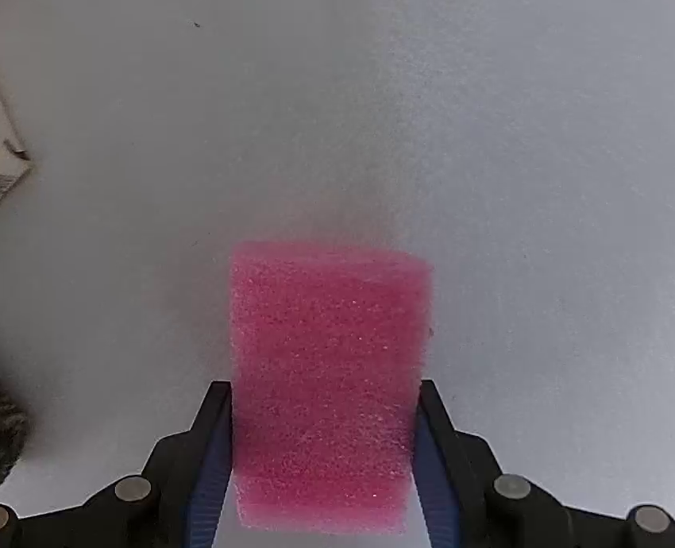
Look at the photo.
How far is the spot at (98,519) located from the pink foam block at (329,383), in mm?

58mm

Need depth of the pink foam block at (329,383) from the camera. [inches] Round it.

4in

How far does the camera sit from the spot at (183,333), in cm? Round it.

15cm

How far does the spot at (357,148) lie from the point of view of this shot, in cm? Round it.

14cm

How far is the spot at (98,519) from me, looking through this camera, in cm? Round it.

6cm

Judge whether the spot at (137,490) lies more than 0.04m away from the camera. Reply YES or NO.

YES

